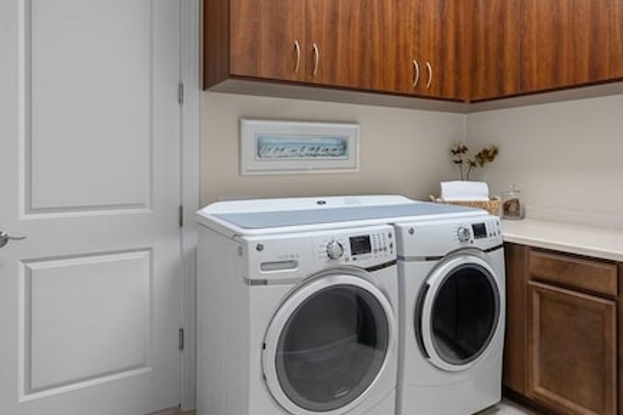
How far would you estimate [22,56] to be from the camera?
1705mm

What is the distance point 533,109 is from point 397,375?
1833mm

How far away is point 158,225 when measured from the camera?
2033 millimetres

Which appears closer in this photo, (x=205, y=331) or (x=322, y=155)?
(x=205, y=331)

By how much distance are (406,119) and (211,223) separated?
1.58m

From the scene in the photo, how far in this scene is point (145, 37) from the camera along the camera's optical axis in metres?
1.93

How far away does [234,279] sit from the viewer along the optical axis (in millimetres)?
1553

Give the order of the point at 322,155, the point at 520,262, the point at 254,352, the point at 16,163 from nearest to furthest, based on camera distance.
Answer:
the point at 254,352 → the point at 16,163 → the point at 520,262 → the point at 322,155

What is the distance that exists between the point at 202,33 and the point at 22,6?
730 millimetres

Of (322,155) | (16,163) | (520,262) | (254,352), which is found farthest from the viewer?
(322,155)

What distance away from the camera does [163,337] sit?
209cm

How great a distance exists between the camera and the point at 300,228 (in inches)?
62.0

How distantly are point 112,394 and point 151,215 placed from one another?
0.82 m

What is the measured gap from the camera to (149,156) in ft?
6.51

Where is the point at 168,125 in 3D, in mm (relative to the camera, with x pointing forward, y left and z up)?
(2012, 679, 394)

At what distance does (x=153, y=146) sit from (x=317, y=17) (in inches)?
38.2

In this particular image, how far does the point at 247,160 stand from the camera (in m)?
2.22

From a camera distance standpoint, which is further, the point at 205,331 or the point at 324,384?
the point at 205,331

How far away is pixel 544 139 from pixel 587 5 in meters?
0.83

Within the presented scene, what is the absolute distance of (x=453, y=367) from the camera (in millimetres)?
1940

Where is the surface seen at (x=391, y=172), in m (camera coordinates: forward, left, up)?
(2.75, -0.52, 0.23)

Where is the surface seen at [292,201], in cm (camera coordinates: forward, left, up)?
(223, 10, 4)

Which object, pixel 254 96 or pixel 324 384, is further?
pixel 254 96
